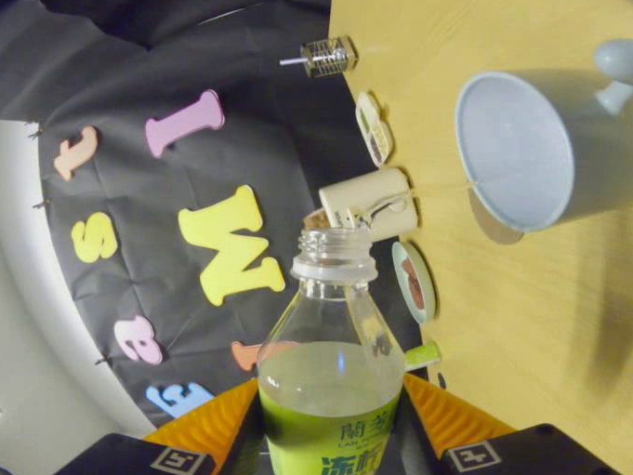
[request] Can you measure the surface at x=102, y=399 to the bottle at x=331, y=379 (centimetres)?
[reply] Roughly 193.2 centimetres.
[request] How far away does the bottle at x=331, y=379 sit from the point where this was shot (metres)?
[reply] Close to 0.094 metres.
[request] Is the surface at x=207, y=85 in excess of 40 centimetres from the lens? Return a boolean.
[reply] true
